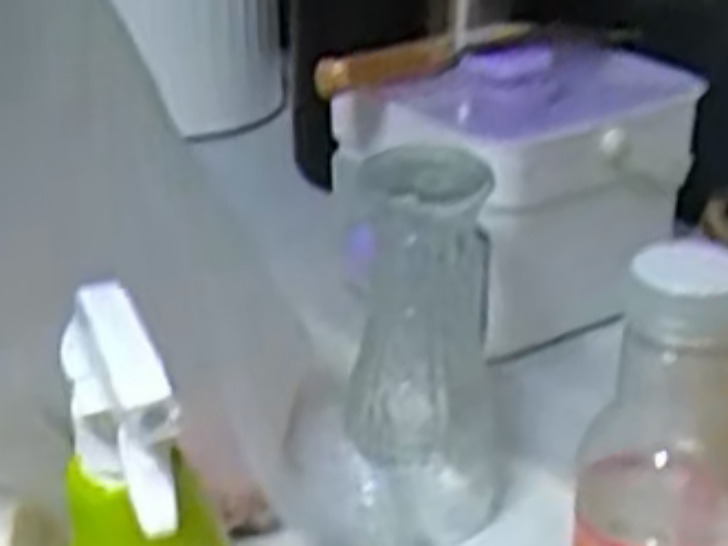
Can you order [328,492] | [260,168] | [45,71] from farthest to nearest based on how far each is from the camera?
[260,168] > [328,492] > [45,71]

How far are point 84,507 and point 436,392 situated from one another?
22.4cm

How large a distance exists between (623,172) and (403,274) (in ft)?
0.543

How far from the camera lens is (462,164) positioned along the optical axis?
2.041 ft

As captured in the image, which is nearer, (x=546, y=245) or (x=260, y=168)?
(x=546, y=245)

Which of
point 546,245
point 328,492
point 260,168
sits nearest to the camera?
point 328,492

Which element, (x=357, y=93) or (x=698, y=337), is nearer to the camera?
(x=698, y=337)

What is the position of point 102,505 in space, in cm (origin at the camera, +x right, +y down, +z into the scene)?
(-8.3, 7.3, 44.1)

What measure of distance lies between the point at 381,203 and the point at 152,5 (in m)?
0.548

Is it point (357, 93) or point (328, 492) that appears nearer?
point (328, 492)

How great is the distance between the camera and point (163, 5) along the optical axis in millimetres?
1095

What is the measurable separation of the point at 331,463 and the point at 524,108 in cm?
23.9

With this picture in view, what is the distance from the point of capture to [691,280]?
46.5cm

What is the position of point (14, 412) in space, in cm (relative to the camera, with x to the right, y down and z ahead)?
(-15.2, 6.1, 60.6)

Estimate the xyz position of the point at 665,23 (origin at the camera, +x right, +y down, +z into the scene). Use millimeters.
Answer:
(179, -149, 846)

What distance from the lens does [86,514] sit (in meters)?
0.444

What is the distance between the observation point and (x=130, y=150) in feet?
1.858

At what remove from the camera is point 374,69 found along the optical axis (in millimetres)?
726

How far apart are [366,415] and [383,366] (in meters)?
0.025

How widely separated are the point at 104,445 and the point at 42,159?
0.518 feet

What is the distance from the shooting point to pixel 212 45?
1132 mm

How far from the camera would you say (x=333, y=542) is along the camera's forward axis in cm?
63.6

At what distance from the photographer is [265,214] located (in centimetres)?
101.8
